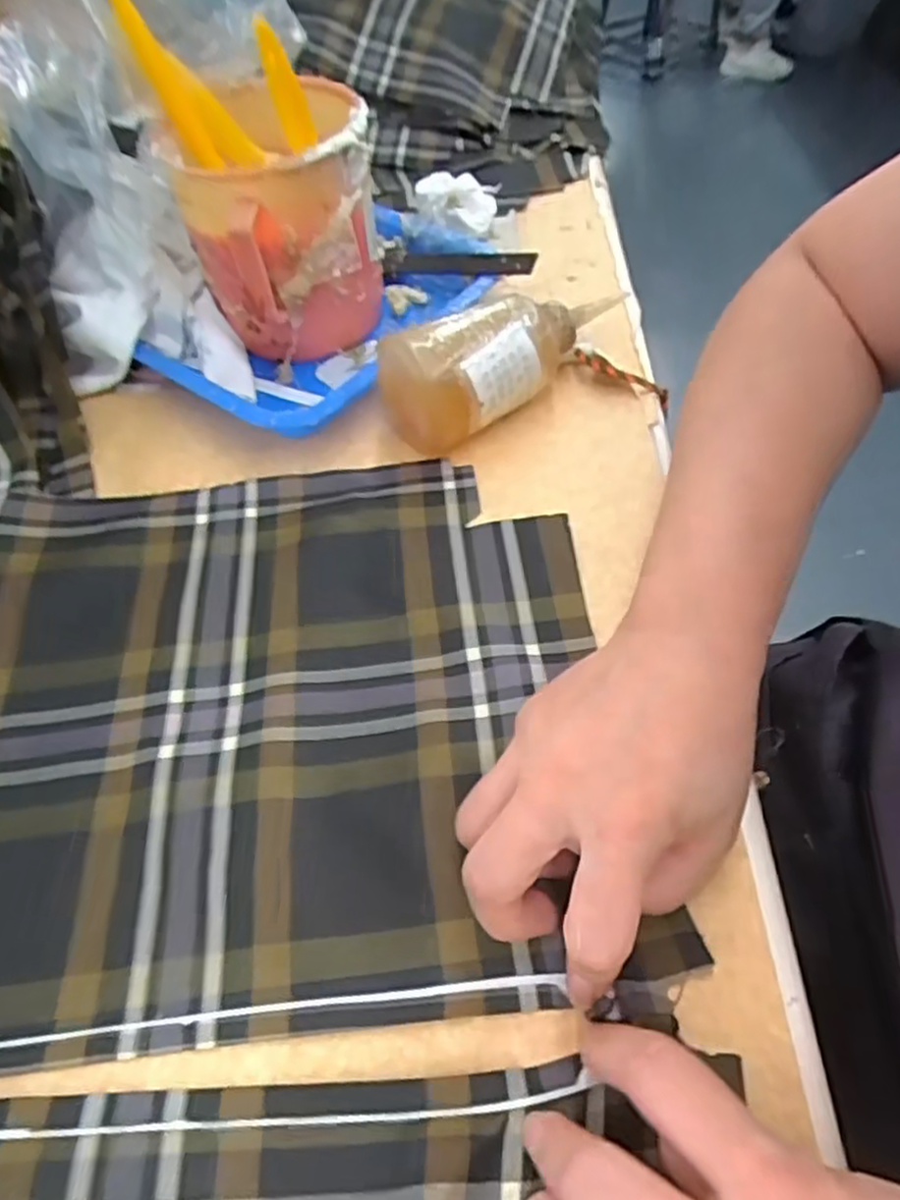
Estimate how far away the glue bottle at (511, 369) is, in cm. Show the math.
Opposite edges: (378, 381), (626, 297)
Real span ≈ 15.3 cm
Span in the image = √((626 - 378)² + (381 - 297)²) = 262 px
Focal length ≈ 720 px
Depth = focal length × real span / span in the image = 720 × 15.3 / 262 = 42.0 cm
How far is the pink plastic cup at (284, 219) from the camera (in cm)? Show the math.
Opposite edges: (262, 79), (262, 358)
Real span ≈ 17.7 cm
Span in the image = 358 - 79 = 279 px
Depth = focal length × real span / span in the image = 720 × 17.7 / 279 = 45.7 cm
